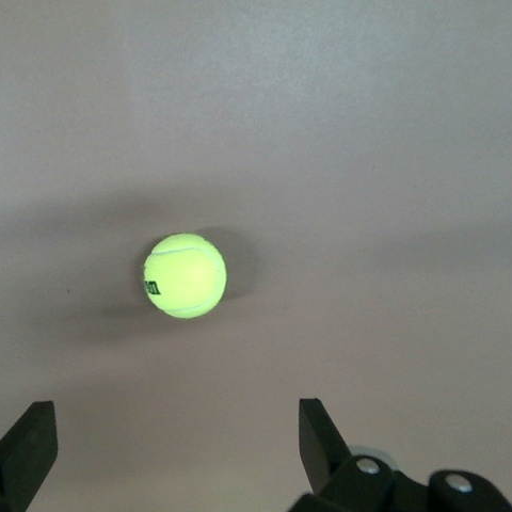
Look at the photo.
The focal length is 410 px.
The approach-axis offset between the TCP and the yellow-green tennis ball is 14.8 cm.
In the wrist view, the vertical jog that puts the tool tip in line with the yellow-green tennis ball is 3.4 cm up.
